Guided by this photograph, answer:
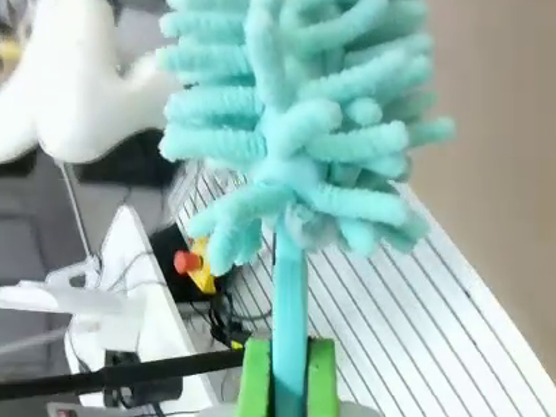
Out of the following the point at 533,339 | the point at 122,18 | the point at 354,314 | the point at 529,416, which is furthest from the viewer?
the point at 122,18

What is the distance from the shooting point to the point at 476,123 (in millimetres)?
430

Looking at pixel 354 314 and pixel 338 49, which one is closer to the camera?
pixel 338 49

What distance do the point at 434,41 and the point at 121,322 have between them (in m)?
0.767

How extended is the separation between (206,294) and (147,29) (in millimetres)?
1610

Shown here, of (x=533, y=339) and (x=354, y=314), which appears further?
(x=354, y=314)

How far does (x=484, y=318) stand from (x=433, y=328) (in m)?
0.075

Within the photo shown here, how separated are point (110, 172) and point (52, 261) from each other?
184.6 cm

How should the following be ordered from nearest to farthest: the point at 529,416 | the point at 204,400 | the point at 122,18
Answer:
the point at 529,416 < the point at 204,400 < the point at 122,18

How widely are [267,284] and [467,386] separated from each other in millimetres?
378

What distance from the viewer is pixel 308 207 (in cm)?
11.9

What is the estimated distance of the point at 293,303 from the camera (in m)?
0.130

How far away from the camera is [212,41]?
0.120 meters

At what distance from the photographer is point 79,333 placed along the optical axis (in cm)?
118.4

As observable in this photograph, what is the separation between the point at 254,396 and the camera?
0.116m

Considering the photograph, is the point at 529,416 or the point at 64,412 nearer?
the point at 529,416

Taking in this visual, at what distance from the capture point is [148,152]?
2126 millimetres

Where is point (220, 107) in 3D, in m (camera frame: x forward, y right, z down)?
(0.120, -0.014, -0.025)

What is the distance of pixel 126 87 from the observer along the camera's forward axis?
63.8 cm

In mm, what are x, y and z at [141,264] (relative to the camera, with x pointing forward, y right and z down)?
(930, -266, 107)

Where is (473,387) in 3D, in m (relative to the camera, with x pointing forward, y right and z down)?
(0.546, 0.244, 0.218)

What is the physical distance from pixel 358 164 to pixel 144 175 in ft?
7.209

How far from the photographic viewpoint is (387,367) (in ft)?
2.114
